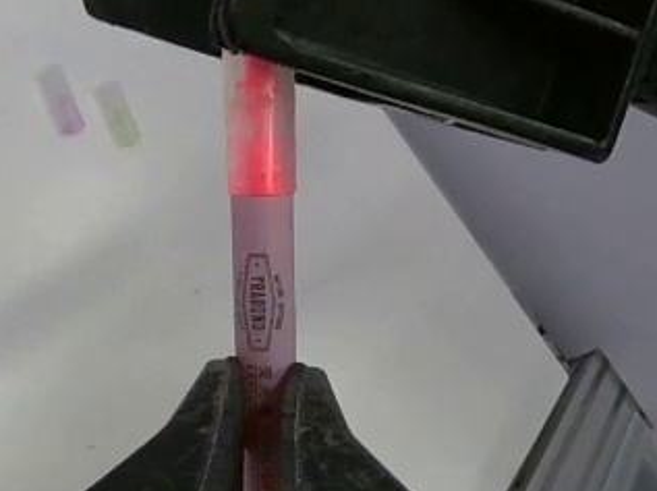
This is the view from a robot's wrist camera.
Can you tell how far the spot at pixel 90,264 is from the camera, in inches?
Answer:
around 16.5 inches
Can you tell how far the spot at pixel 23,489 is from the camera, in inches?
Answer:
around 13.5 inches
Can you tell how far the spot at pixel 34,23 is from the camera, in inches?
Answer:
around 18.4 inches
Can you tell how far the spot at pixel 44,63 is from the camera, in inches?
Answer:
around 18.1 inches
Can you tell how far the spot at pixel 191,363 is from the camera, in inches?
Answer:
around 17.1 inches
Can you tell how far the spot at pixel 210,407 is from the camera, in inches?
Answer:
around 4.6 inches
